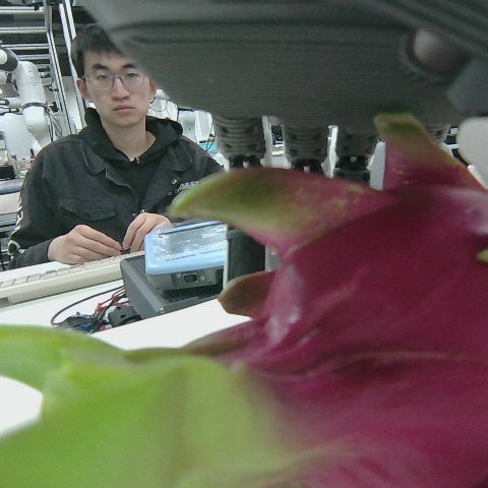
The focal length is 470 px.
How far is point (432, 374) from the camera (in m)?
0.09
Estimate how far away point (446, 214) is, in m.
0.10
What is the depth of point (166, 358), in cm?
9.2
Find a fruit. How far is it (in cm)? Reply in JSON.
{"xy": [433, 347], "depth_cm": 9.1}
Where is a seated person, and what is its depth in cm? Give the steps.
Pixel: (109, 173)
Edges: (9, 242), (153, 98)
Size in the image = √((153 - 9)² + (242 - 98)²) = 204 px
Real size ≈ 50.6 cm
Distance = focal length · real size / size in the image = 470 · 50.6 / 204 = 116.6 cm
